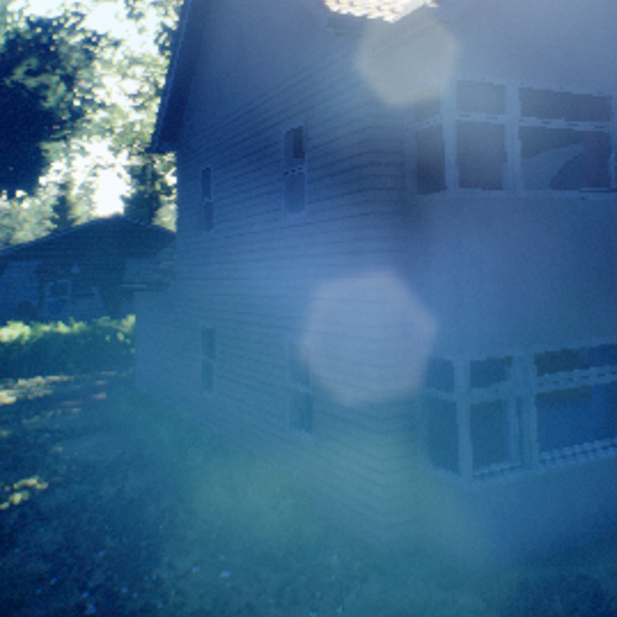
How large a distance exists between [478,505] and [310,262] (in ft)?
14.5

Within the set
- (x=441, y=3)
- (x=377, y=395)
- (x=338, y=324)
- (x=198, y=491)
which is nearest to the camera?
(x=441, y=3)

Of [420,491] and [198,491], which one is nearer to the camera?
[420,491]

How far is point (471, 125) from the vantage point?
9.38m

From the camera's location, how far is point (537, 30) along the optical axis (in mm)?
9338

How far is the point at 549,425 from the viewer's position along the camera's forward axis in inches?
650

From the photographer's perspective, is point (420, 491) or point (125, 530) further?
point (125, 530)

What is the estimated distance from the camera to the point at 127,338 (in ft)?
106

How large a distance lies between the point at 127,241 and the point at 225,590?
29.6 metres

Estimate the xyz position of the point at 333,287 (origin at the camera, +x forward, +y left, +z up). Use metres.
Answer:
(10.90, -0.41, 0.36)

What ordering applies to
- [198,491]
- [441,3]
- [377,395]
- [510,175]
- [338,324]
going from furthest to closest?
[198,491] > [338,324] > [377,395] > [510,175] > [441,3]

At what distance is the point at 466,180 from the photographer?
9.44m

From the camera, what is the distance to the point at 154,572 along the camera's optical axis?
10.1m

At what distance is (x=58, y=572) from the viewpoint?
1029cm

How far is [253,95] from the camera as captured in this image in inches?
537

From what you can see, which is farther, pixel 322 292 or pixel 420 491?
pixel 322 292

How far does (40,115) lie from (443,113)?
3097 centimetres

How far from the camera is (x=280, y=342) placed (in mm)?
12870

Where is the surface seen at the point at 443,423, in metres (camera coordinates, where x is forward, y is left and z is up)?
(9.83, -1.81, -1.43)

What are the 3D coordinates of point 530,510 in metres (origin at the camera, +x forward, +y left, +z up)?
(9.45, -2.81, -2.44)

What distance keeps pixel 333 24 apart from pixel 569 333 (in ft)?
16.8

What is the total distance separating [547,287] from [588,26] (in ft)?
12.7

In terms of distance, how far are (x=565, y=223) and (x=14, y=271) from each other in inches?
1205
